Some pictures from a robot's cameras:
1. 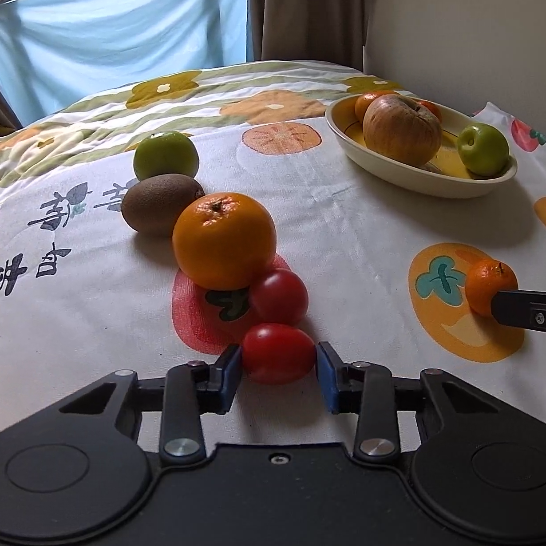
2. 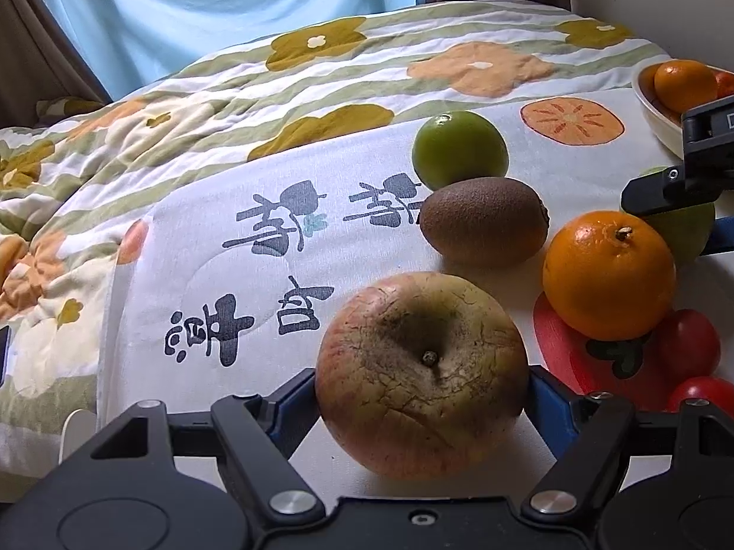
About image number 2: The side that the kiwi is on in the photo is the right.
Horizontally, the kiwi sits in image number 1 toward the left.
